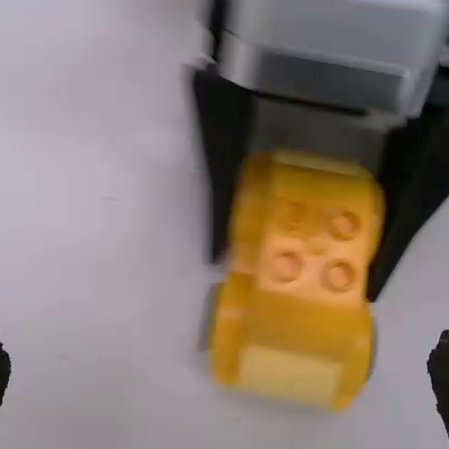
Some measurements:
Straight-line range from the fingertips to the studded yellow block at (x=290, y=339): 2.2 inches.
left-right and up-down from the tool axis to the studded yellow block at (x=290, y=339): Right by 1.0 inches / down by 1.3 inches.
